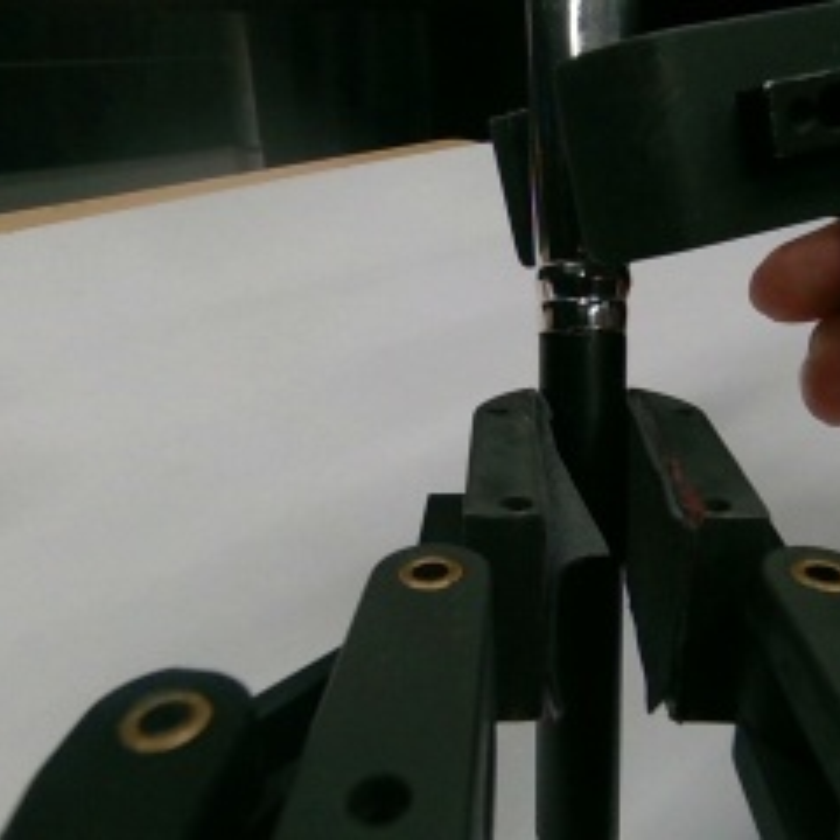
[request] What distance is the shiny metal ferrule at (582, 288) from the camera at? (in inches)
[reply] Approximately 3.5in.
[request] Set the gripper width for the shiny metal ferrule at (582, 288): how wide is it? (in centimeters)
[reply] About 1.0cm, judging by the image.
